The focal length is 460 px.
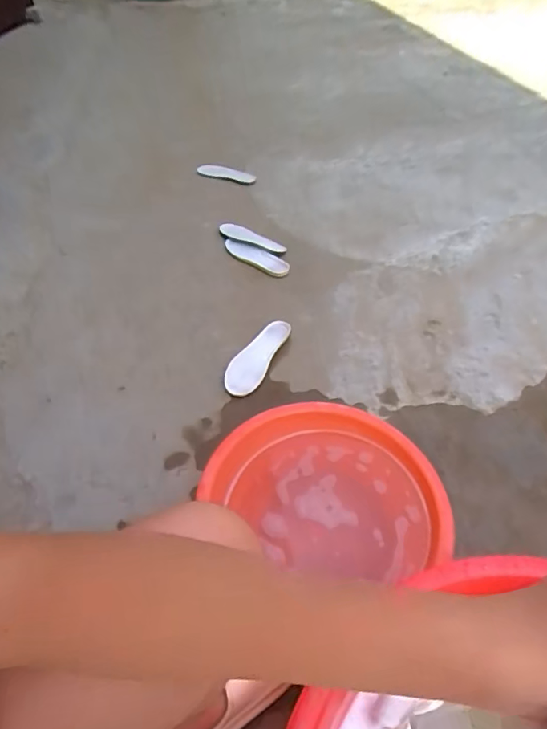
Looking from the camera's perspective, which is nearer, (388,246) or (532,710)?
(532,710)

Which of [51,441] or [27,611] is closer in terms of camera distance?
[27,611]

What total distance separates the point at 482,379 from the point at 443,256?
1.421 ft

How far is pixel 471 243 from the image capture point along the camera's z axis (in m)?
1.31

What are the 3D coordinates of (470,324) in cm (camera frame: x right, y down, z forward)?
(46.2, -9.3, 109.7)

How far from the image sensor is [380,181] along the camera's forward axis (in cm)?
156.7

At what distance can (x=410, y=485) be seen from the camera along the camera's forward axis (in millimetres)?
712

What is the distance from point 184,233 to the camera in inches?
57.09

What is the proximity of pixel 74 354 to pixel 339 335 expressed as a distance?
23.73 inches

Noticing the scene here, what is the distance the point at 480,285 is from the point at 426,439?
0.52 meters

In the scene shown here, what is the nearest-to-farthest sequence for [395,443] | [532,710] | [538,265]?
[532,710] < [395,443] < [538,265]

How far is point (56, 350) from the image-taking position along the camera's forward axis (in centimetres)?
103.3

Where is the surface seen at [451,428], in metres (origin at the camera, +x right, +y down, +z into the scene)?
(0.342, 0.122, 0.896)

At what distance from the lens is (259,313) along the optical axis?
1.18m

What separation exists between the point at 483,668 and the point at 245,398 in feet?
2.60

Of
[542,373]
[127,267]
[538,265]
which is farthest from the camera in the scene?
[127,267]

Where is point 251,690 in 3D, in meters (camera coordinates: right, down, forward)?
(-0.027, 0.396, 0.567)

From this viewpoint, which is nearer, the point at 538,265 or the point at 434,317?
the point at 434,317

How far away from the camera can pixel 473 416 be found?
923 mm

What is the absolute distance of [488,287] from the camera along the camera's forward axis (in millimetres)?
1180

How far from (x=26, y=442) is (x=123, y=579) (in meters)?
0.80

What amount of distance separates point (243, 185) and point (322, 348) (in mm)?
871

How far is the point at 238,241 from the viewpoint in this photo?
132.5 cm
